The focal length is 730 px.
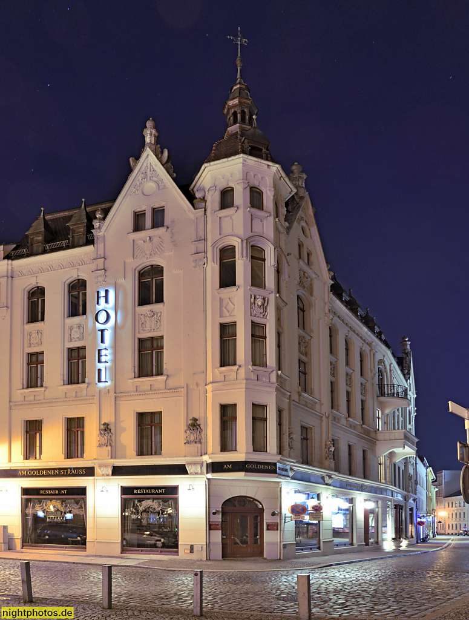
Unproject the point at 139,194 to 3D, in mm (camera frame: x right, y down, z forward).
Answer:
(-4867, -5905, 37531)

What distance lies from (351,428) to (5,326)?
74.8 feet

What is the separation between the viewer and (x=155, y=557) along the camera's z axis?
3209 centimetres

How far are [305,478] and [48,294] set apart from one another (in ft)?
54.2

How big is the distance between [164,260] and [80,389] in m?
7.84

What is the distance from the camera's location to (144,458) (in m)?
34.0

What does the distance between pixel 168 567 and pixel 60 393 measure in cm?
1257

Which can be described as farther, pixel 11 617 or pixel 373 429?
pixel 373 429

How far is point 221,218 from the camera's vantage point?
114ft

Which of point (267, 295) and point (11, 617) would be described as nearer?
point (11, 617)

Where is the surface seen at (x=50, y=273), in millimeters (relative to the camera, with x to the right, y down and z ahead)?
(-9879, -1934, 39344)

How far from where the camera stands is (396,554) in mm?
41000

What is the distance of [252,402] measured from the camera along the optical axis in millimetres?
32594

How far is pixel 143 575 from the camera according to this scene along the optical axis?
24.0 m

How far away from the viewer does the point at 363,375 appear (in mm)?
53656

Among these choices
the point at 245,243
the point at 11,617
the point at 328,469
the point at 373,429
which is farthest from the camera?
the point at 373,429

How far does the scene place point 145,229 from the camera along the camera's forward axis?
37.0 metres

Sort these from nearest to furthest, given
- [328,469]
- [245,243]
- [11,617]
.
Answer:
[11,617], [245,243], [328,469]

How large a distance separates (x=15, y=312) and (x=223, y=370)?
44.8 ft

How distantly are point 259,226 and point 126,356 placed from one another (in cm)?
916

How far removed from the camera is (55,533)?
118ft

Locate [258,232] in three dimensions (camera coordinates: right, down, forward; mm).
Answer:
(1142, -3640, 34562)

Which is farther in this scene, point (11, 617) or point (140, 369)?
point (140, 369)
